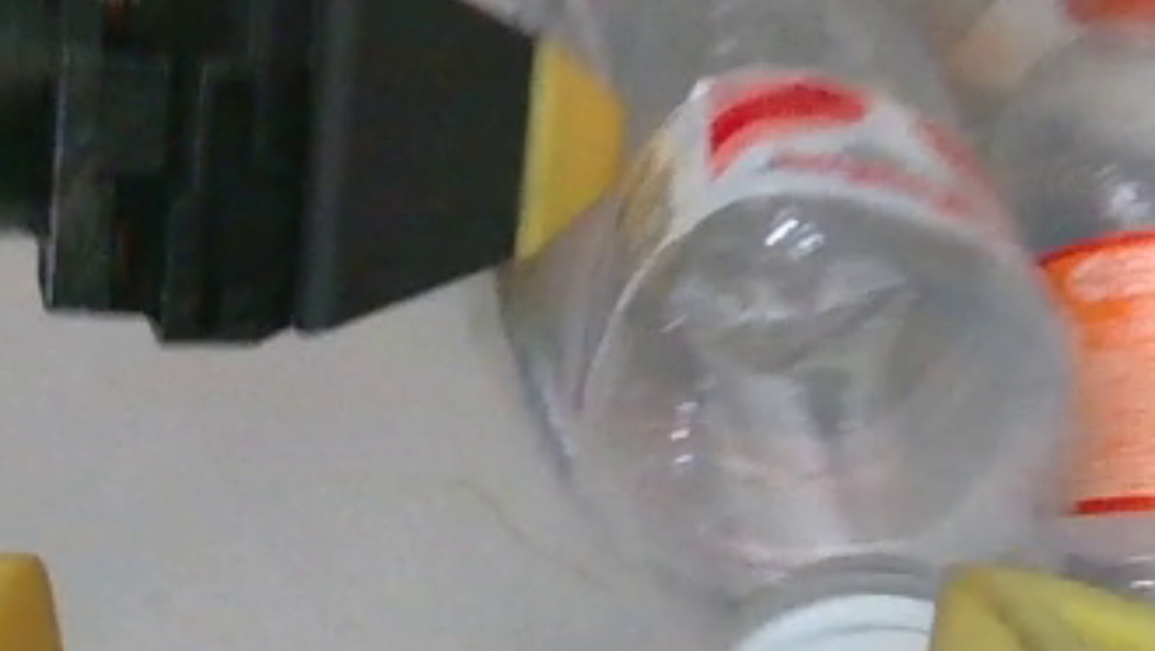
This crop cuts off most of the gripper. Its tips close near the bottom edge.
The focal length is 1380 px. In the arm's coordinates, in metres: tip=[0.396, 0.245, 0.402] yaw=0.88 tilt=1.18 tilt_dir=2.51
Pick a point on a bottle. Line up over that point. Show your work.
Bottle: pixel (824, 393)
Going straight down, the gripper lands: below the image
Offset right in the image: about 0.034 m
Offset up in the image: about 0.064 m
Image right, in the arm's axes = (cos(yaw), sin(yaw)) = (cos(0.88), sin(0.88)) = (0.637, 0.771)
Image up, in the arm's axes = (-sin(yaw), cos(yaw)) = (-0.771, 0.637)
Move = offset right * image right + offset up * image up = 0.034 * (0.637, 0.771) + 0.064 * (-0.771, 0.637) = (-0.028, 0.067) m
Target = tip + move = (0.396, 0.245) + (-0.028, 0.067) = (0.368, 0.312) m
Length of the move = sqrt((-0.028)^2 + 0.067^2) = 0.073 m
Lined up before the move (within 0.02 m)? 0.073 >= 0.02, so no
